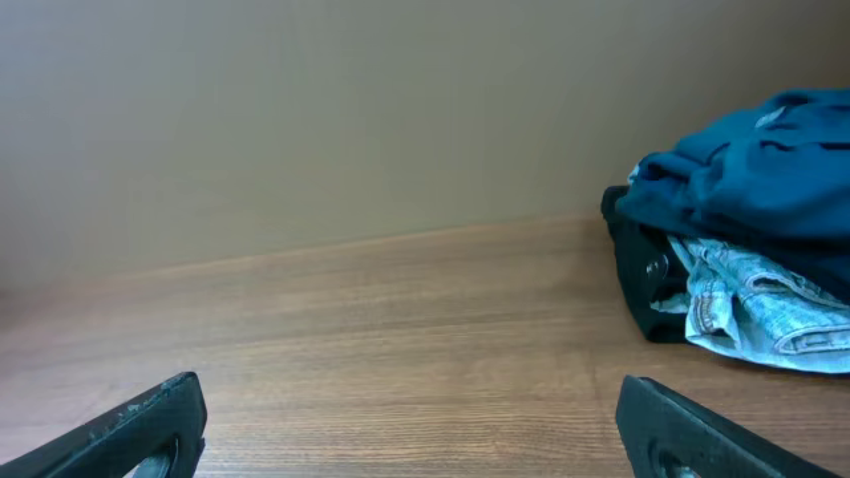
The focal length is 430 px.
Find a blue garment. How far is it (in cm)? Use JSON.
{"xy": [765, 319], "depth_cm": 28.7}
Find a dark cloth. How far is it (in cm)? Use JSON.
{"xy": [651, 270], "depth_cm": 37.6}
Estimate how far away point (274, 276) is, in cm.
60.8
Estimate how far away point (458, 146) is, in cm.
57.6
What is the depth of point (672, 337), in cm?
34.1
